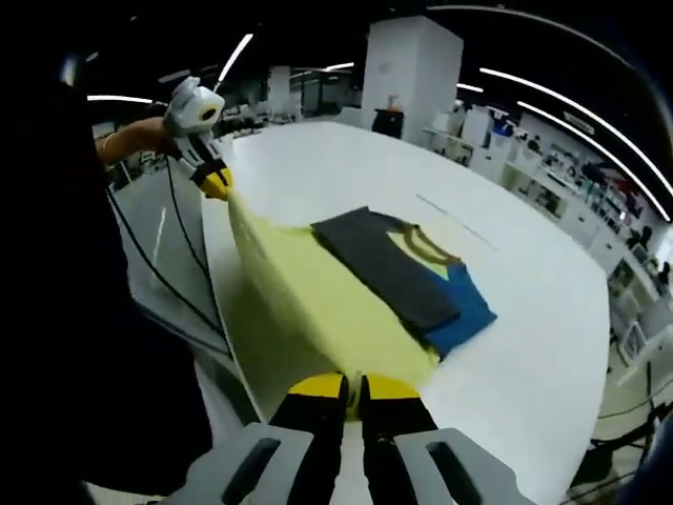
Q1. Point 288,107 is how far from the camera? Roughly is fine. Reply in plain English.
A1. Approximately 4.47 m.

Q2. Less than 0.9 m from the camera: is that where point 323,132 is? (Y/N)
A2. N.

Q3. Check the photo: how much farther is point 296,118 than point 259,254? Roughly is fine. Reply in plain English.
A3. Point 296,118 is 4.53 m farther back.

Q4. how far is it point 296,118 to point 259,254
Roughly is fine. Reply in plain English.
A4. roughly 6.17 m

